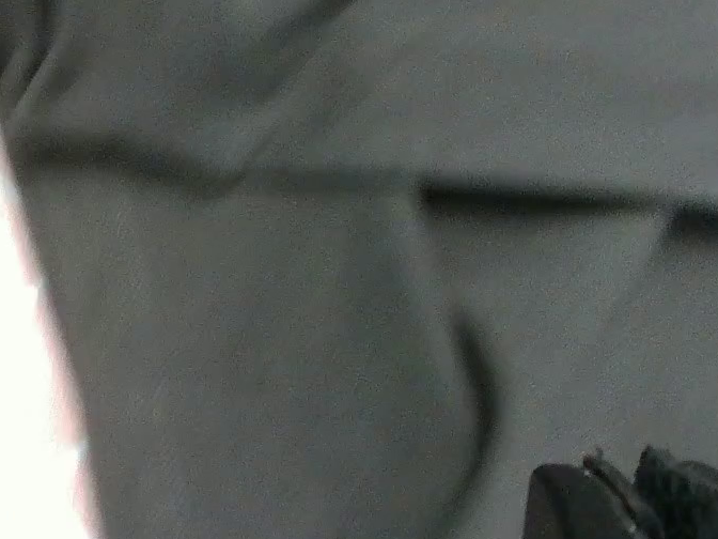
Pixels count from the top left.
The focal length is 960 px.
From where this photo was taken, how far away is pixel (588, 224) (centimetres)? The depth is 26.6 cm.
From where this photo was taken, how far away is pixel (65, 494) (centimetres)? The depth is 23.5 cm.
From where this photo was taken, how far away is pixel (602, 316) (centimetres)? The depth is 26.2 cm.
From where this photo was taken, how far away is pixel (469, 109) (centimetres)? The depth is 26.8 cm.
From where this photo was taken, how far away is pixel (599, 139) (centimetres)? The depth is 27.2 cm.
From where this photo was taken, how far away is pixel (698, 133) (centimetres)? The depth is 27.6 cm.
